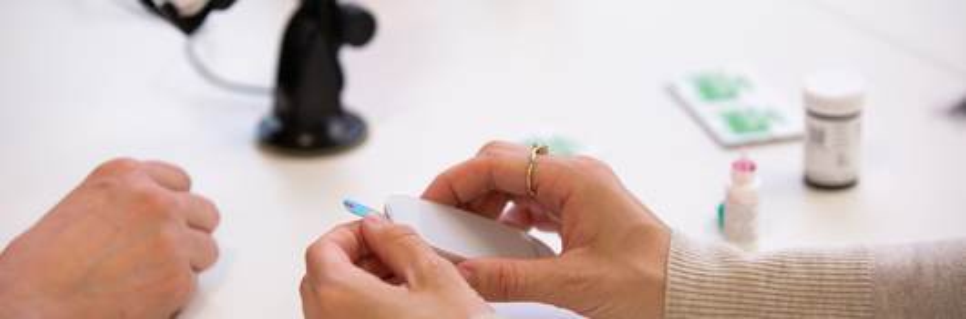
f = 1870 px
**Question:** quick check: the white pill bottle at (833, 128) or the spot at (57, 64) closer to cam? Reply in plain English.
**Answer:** Of the white pill bottle at (833, 128) and the spot at (57, 64), the lower depth value goes to the white pill bottle at (833, 128).

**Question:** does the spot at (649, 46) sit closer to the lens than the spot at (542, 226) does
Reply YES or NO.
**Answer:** NO

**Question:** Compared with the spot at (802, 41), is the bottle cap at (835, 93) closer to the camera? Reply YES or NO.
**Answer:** YES

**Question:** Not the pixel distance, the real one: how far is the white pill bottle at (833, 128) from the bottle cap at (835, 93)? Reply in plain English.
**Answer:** Measured point to point, the white pill bottle at (833, 128) and the bottle cap at (835, 93) are 1.9 cm apart.

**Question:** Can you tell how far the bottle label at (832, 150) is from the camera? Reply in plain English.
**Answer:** In camera coordinates, the bottle label at (832, 150) has a depth of 97.7 cm.

